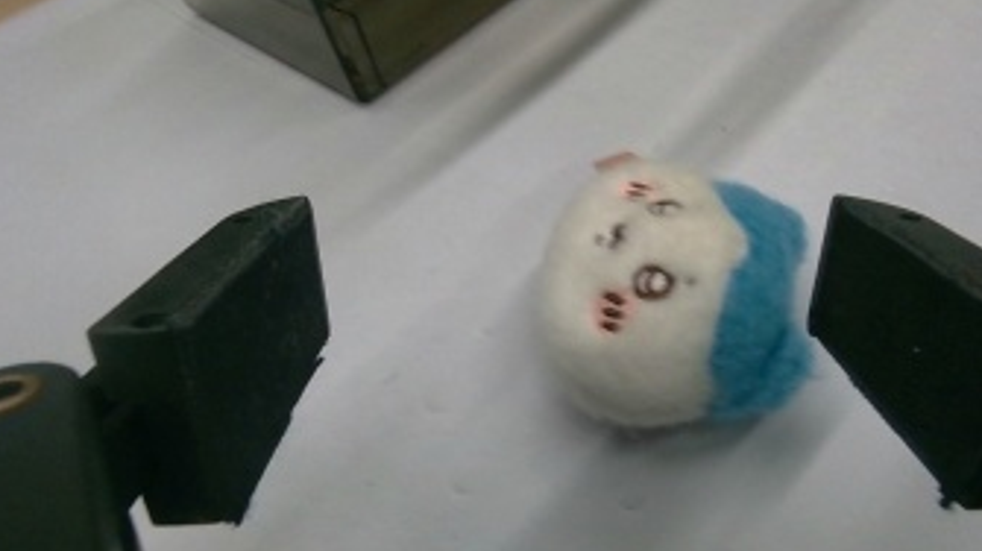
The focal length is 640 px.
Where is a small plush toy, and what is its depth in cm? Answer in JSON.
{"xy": [675, 341], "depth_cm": 11.7}
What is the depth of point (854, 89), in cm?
19.2
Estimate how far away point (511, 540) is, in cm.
12.7
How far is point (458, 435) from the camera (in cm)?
14.3
